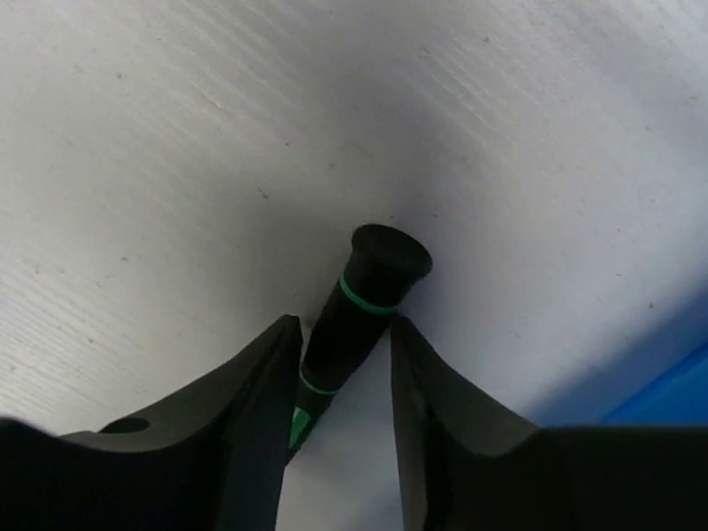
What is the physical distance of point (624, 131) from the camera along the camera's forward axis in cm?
11.2

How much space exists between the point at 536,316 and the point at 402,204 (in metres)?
0.047

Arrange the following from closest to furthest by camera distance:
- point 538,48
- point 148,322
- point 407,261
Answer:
point 538,48, point 407,261, point 148,322

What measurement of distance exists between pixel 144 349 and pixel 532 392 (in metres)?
0.115

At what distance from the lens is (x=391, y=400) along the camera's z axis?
0.534 ft

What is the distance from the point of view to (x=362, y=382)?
16.0 cm

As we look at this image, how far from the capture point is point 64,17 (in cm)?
11.5

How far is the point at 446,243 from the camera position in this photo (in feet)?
0.432

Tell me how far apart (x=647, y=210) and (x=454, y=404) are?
70 mm

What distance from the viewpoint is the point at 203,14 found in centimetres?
11.1

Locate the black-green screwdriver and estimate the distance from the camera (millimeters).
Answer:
(385,258), 124 millimeters

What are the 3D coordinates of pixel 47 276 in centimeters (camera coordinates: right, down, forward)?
(-8.7, 0.3, 15.4)

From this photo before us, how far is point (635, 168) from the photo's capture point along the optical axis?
0.116 metres

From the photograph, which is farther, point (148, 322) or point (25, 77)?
point (148, 322)

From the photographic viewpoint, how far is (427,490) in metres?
0.068

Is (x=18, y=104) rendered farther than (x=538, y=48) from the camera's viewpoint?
Yes

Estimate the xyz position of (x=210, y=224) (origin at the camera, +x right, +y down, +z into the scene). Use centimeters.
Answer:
(-3.6, -1.0, 13.8)

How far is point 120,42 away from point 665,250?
5.17 inches
